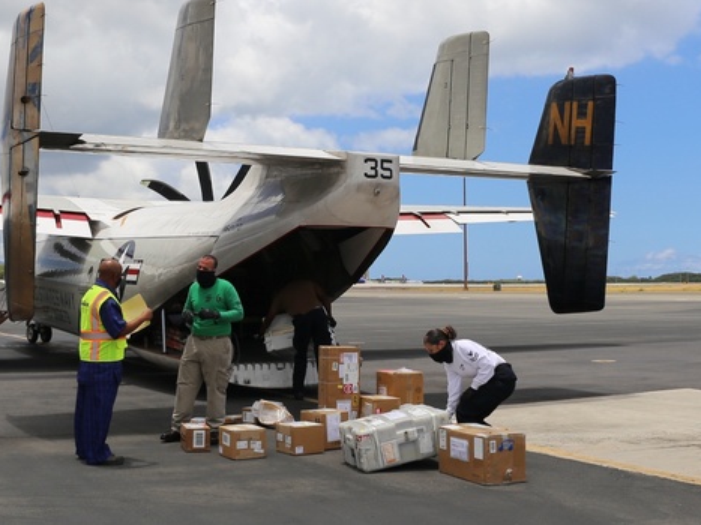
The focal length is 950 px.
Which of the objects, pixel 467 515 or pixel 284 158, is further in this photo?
pixel 284 158

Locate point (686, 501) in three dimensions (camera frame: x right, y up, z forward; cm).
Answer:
(247, -176, 742)

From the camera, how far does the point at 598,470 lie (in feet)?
28.1

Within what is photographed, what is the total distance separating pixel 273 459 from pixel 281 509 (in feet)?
6.48

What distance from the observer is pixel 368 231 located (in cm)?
1264

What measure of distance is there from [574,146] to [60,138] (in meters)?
6.70

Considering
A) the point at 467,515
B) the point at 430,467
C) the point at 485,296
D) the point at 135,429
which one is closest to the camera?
the point at 467,515

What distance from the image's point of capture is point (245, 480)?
7869 mm

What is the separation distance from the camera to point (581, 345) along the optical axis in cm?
2248

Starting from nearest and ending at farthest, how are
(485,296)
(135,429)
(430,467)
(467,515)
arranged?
(467,515) → (430,467) → (135,429) → (485,296)

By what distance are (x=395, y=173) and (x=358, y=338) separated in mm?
13917

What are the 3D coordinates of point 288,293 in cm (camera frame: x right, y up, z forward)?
(-85, -41, 1294)

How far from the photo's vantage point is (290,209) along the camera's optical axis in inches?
454

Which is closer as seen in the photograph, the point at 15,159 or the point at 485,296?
the point at 15,159

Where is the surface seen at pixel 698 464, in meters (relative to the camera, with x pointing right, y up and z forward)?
(3.11, -1.80, 9.01)

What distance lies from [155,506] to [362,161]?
5.51 meters

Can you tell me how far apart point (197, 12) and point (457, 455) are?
557 cm

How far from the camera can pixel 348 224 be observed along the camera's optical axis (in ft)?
37.3

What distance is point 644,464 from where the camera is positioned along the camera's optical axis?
8.94m

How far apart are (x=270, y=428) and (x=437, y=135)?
4543 millimetres

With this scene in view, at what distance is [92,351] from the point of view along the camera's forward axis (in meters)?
8.51

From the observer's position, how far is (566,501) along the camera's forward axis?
734 cm

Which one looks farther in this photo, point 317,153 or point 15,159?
point 317,153
